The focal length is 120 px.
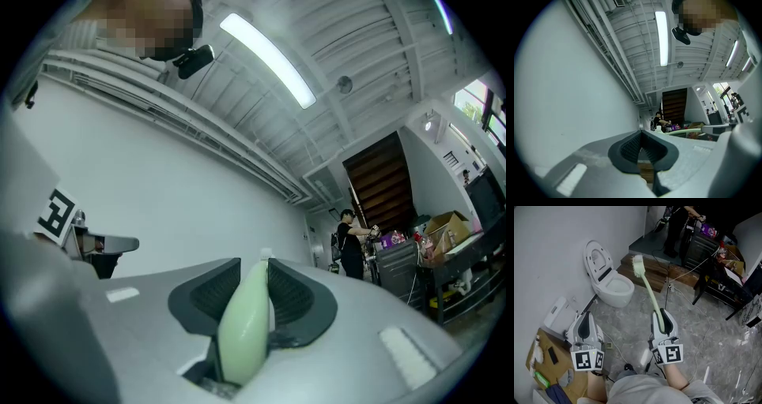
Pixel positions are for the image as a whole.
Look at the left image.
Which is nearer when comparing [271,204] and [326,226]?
[271,204]

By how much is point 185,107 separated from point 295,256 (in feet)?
9.232

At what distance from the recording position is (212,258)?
39.73 inches

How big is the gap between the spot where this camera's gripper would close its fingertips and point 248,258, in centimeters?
134.3

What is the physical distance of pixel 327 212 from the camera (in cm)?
357.1

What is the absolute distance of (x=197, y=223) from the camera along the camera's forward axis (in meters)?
1.071

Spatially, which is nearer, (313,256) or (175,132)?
(175,132)

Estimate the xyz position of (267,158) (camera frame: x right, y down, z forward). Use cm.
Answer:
(17.7, -58.2, 162.2)

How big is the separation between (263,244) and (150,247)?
1277mm

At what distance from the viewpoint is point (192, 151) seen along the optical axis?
137.6 centimetres

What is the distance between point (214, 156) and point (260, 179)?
96.5 cm

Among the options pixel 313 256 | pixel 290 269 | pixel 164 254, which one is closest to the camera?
pixel 290 269

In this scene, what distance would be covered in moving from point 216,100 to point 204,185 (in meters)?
1.122

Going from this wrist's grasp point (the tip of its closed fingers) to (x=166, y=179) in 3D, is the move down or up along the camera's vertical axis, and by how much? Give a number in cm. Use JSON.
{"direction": "up", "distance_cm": 25.8}

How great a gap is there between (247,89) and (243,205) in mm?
1504

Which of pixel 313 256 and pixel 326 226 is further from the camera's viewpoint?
pixel 326 226

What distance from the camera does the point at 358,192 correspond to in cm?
203.2

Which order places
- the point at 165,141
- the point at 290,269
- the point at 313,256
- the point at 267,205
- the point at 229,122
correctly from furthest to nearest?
the point at 313,256 → the point at 267,205 → the point at 229,122 → the point at 165,141 → the point at 290,269

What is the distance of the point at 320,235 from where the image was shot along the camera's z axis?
3.269 meters

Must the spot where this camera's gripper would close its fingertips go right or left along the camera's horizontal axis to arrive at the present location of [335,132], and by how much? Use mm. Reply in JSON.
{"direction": "right", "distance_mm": 1300}

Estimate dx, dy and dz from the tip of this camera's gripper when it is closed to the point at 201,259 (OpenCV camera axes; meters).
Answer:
(-0.471, 0.487, 0.831)

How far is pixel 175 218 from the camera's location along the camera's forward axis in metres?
0.937

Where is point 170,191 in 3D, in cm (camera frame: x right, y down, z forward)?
(-80.8, -8.5, 100.8)

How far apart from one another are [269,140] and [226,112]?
30.35 inches

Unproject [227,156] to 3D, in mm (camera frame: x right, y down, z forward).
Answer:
(-379, -613, 1595)

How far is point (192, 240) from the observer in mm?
971

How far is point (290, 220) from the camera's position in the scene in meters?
2.372
